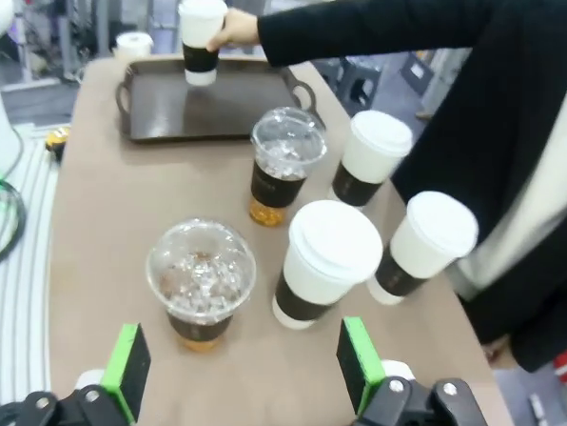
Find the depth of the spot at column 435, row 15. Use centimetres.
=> 46.7 cm.
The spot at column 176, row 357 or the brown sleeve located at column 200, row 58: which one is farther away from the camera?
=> The brown sleeve located at column 200, row 58.
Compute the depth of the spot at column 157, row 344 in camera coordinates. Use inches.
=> 14.3 in.
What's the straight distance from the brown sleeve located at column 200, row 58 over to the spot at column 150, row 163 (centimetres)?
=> 24.0 cm.
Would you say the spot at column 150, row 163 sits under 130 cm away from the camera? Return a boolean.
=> True
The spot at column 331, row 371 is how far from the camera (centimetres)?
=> 38.9 cm.
